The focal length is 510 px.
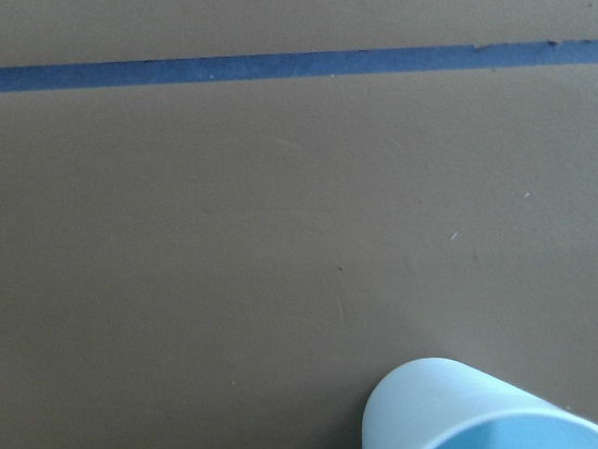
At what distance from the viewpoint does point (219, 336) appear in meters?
0.206

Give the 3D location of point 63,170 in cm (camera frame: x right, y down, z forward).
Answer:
(-9.6, -2.2, 20.5)

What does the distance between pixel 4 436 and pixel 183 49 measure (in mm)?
174

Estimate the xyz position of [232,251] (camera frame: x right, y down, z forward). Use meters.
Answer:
(-0.027, 0.011, 0.206)

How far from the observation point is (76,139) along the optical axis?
20.5 cm

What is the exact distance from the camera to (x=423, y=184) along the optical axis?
20.7 cm

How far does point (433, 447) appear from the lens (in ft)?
0.423

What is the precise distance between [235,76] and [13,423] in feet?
0.552

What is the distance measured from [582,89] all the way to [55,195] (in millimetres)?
219

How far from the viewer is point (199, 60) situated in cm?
20.5

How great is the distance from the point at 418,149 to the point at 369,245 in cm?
4.4

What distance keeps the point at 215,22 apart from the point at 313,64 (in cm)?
4.3

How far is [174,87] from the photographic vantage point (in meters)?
0.205

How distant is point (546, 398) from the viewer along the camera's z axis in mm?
208

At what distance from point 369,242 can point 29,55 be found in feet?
0.516

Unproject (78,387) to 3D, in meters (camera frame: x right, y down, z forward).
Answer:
(-0.090, 0.067, 0.206)

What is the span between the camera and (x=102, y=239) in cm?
20.5

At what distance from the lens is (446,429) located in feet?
0.437
